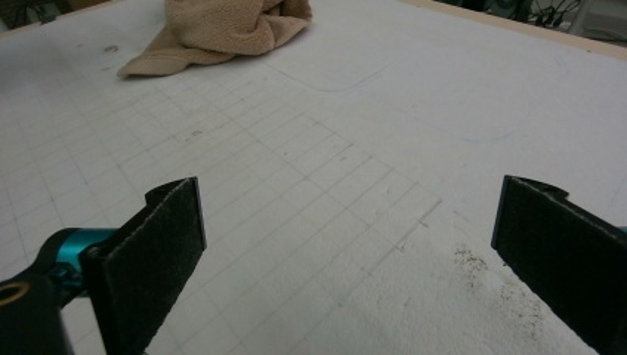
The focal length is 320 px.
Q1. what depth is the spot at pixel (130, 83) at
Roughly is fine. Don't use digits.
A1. thirteen inches

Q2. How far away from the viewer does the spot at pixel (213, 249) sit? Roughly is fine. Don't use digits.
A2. eight inches

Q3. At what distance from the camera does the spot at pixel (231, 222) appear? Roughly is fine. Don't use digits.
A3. eight inches

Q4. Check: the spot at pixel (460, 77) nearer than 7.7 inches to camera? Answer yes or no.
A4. no

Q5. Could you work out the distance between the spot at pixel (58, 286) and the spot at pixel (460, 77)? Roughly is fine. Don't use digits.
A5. thirteen inches

